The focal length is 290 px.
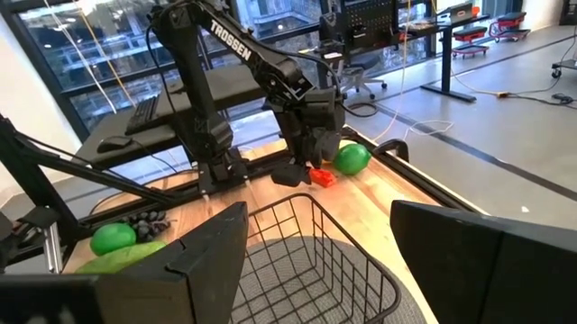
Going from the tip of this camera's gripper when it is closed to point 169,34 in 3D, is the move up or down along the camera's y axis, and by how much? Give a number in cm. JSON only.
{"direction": "up", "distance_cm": 26.1}

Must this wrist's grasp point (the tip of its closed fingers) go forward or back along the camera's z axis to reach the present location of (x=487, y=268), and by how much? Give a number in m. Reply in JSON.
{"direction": "back", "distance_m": 0.050}

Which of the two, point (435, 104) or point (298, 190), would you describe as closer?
point (298, 190)

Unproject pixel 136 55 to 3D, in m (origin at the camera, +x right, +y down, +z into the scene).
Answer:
(-1.706, -1.149, 3.116)

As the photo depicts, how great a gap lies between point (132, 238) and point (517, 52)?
497.5 cm

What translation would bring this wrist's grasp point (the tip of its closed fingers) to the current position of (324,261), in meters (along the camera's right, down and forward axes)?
(0.034, 0.132, 0.327)

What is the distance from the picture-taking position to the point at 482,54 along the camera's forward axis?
160.49 inches

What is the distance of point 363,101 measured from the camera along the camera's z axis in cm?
347.9

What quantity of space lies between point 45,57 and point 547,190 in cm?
435.3

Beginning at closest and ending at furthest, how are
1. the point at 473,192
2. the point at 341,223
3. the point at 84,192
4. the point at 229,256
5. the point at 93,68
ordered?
1. the point at 229,256
2. the point at 341,223
3. the point at 473,192
4. the point at 84,192
5. the point at 93,68

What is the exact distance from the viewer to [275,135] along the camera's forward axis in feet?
9.95

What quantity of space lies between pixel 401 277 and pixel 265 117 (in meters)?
3.24

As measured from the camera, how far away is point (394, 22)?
2.28m

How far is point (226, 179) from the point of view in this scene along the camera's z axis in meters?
0.72

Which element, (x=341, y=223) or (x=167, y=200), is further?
(x=167, y=200)

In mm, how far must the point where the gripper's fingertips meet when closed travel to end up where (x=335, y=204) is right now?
485

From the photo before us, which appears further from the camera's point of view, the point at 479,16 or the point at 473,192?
the point at 479,16

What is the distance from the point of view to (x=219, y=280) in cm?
7.8

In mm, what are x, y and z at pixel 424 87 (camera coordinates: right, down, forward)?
(1552, -881, 3458)

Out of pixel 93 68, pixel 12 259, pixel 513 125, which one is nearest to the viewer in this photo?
pixel 12 259

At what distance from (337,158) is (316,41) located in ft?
10.79

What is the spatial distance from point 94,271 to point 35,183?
23.2 cm

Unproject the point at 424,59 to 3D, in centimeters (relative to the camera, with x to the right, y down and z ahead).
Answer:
(182.7, -143.1, 406.5)

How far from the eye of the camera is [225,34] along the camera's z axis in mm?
537

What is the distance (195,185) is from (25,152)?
0.34 metres

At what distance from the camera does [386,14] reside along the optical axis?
223.7cm

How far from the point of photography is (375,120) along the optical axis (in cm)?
294.8
